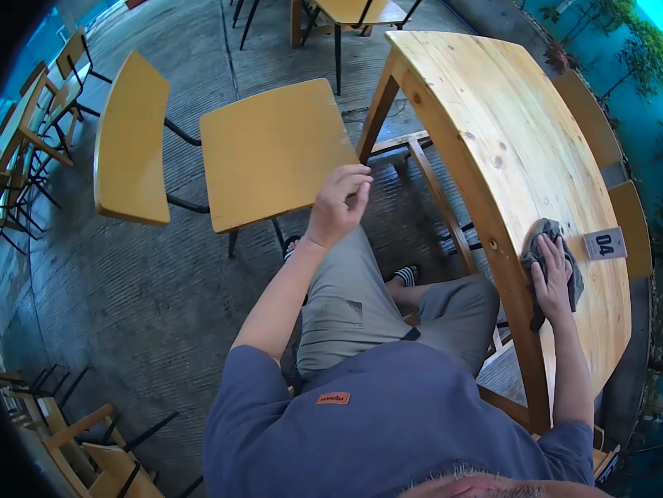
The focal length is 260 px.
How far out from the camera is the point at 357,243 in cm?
57.9

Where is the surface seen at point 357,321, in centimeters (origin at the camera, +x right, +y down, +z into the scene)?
(5.1, 14.5, 49.4)

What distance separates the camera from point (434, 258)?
1.097 m

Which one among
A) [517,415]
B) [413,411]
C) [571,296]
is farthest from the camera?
[517,415]

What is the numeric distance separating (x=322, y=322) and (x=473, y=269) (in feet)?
2.573

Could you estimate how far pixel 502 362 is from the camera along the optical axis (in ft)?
3.486

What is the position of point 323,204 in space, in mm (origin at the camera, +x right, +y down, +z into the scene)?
(-12, -69, 393)

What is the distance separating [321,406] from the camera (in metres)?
0.246

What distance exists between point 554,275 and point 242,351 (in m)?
0.554

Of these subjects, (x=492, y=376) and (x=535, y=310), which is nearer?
(x=535, y=310)

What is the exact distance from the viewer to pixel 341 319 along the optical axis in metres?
0.498

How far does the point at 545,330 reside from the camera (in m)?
0.341

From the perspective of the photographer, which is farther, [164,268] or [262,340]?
[164,268]

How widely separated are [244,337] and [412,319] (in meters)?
0.431

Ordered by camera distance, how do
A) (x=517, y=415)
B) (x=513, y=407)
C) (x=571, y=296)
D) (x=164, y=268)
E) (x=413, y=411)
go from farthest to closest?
(x=164, y=268)
(x=513, y=407)
(x=517, y=415)
(x=571, y=296)
(x=413, y=411)

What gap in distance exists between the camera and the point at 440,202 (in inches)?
40.11

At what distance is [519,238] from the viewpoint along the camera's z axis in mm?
375

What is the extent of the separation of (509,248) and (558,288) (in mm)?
127

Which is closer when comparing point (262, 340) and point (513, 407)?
point (262, 340)

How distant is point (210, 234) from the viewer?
1.042 meters

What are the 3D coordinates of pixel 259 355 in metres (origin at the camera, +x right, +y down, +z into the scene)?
(-0.114, 0.161, 0.359)

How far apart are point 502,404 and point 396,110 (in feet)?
4.837

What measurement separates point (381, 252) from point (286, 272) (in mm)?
729
